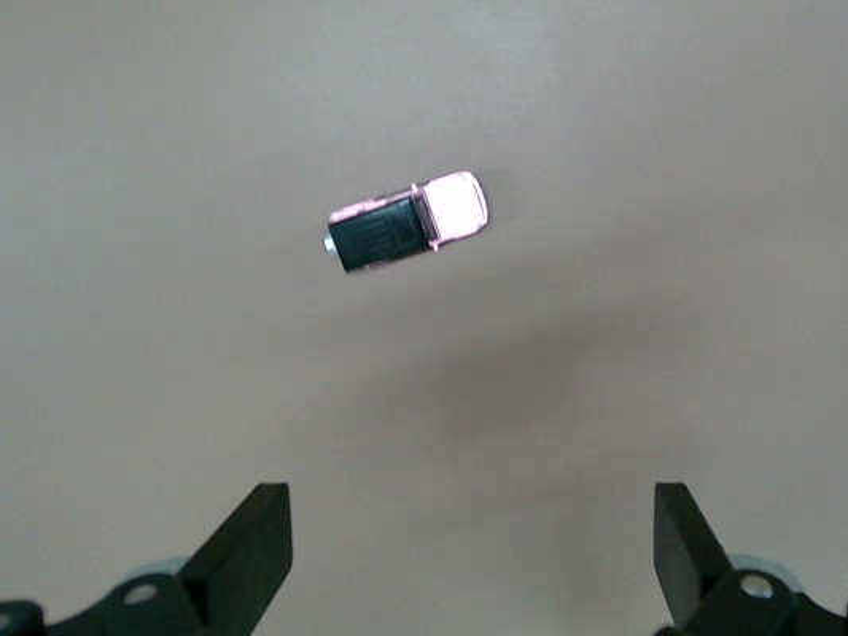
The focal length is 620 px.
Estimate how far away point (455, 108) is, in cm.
51.5
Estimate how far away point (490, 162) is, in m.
0.524
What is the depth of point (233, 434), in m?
0.560
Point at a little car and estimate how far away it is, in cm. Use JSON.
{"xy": [411, 221], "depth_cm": 49.1}
